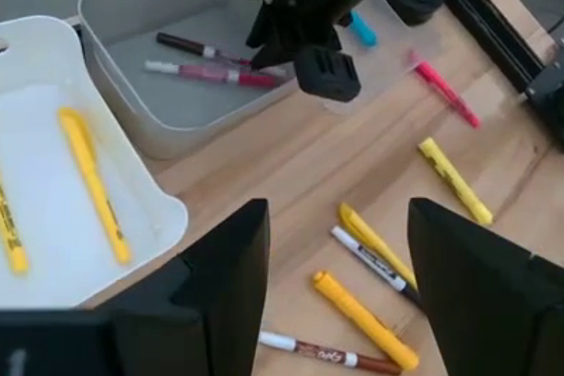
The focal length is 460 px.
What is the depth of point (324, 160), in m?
0.48
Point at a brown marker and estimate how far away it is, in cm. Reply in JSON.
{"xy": [283, 342], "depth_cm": 37.7}
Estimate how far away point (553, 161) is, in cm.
64.6
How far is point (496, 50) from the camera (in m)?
0.68
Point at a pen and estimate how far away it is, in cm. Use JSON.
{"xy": [72, 122], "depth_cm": 37.4}
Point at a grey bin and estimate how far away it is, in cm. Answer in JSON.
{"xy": [181, 2], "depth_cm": 44.8}
